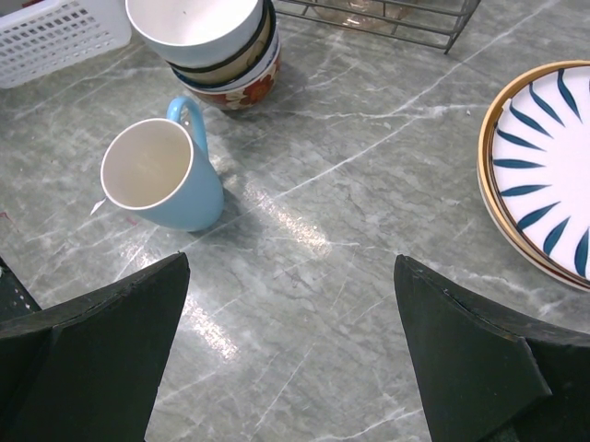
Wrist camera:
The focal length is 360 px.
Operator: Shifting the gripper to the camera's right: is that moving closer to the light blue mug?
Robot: No.
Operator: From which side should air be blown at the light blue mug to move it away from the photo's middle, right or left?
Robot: Right.
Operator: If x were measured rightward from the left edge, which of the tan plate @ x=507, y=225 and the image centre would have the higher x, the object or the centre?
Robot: The object.
